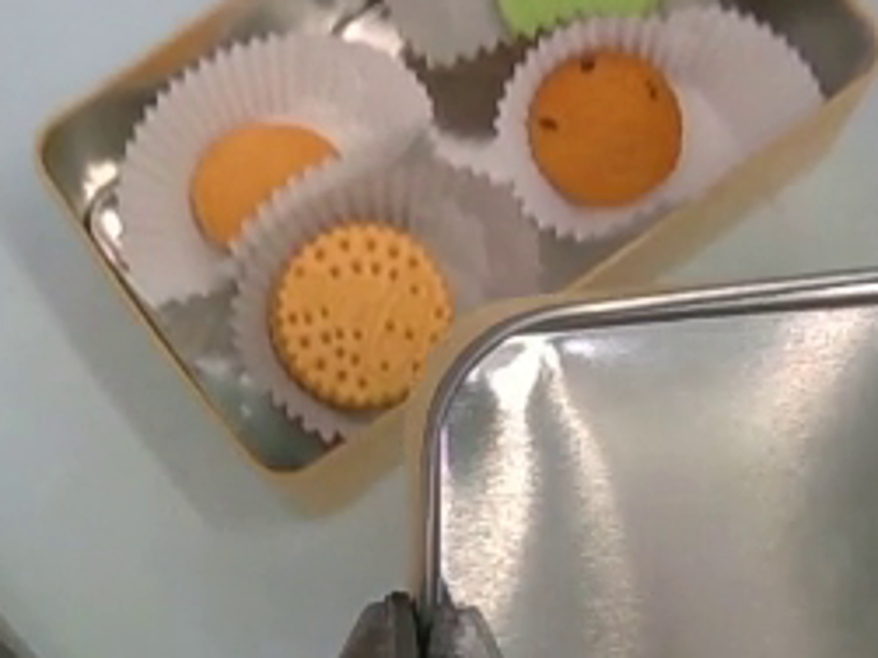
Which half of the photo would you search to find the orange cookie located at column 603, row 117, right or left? right
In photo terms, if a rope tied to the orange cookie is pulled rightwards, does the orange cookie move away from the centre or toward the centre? away from the centre
